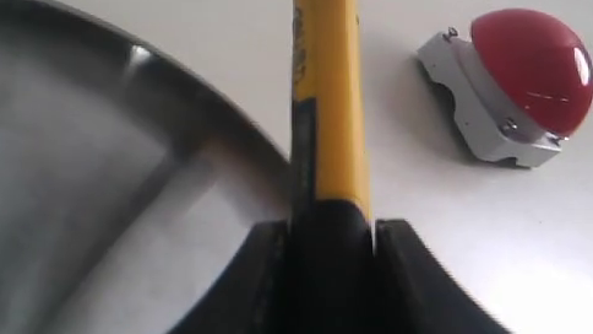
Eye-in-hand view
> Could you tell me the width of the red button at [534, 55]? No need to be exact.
I'd put it at 8 centimeters.
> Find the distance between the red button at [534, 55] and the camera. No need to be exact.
About 34 centimeters from the camera.
